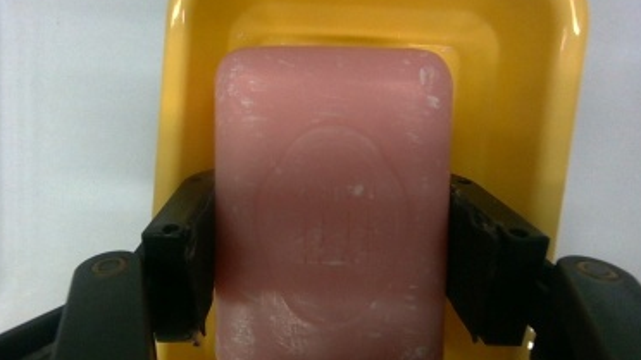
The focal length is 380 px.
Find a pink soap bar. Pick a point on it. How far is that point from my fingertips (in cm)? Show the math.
Where the fingertips would meet: at (316, 202), depth ~ 11.2 cm
Pink soap bar: at (331, 117), depth ~ 6.8 cm
Forward = object depth - fingertip depth = 6.8 - 11.2 = -4.4 cm
Right of the fingertips ~ -0.1 cm
Down from the fingertips ~ -1.8 cm
Distance = sqrt(forward**2 + right**2 + down**2) = sqrt((-4.4)**2 + (-0.1)**2 + (-1.8)**2) = 4.8 cm
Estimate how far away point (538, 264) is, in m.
0.06
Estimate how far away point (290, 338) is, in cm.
7.2
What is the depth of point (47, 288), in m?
0.14
